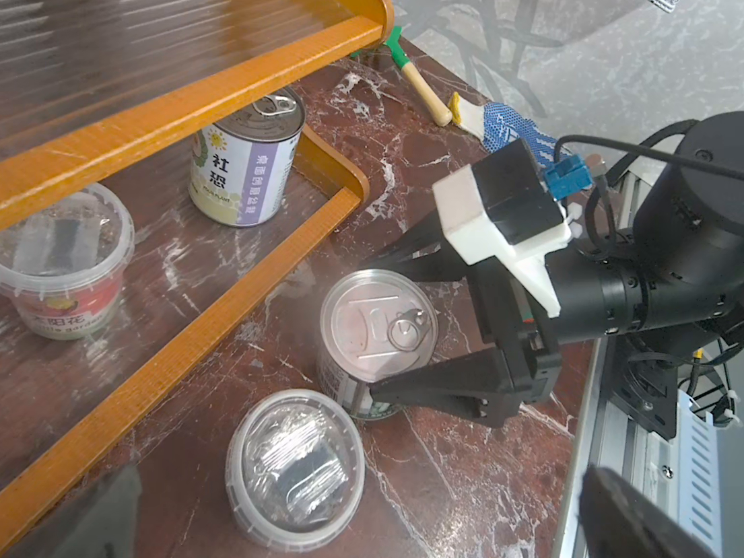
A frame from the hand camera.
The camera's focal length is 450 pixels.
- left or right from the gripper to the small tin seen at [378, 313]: Right.
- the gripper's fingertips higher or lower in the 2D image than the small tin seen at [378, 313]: Lower.
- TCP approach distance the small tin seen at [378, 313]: 17.8 cm.
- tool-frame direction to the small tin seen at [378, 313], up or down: Down.
